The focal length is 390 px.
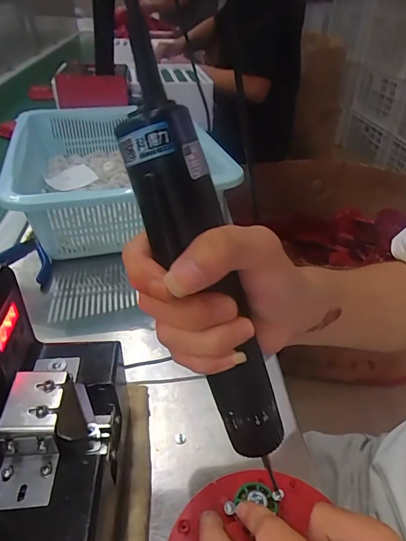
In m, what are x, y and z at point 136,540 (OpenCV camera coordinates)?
(-0.040, 0.165, 0.237)

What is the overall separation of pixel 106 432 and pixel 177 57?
1.46 meters

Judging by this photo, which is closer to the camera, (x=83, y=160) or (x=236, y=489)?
(x=236, y=489)

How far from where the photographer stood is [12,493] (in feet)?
0.61

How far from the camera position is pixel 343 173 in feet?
4.43

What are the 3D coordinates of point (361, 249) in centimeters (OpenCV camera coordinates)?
(51.8, -7.0, 126.7)

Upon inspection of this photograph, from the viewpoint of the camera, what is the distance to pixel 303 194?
133.8 centimetres

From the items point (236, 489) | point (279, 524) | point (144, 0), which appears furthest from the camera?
point (144, 0)

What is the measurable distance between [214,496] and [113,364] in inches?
4.54

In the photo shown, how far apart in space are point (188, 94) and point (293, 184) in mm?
580

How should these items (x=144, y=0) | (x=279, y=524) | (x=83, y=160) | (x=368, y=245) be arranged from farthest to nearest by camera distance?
(x=144, y=0) → (x=368, y=245) → (x=83, y=160) → (x=279, y=524)

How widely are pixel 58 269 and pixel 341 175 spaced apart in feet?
3.74

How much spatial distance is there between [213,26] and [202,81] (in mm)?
831

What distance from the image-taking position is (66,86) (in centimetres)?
66.2

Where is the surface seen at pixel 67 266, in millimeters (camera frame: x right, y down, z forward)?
(-170, -5, 487)

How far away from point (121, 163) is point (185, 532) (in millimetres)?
555

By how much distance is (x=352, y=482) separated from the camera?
40.4 cm

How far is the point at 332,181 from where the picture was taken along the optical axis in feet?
4.42

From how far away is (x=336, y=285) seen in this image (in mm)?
277

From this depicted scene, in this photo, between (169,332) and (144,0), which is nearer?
(169,332)

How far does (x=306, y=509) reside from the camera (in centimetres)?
25.9

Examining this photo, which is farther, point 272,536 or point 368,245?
point 368,245

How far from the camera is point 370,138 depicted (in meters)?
2.22
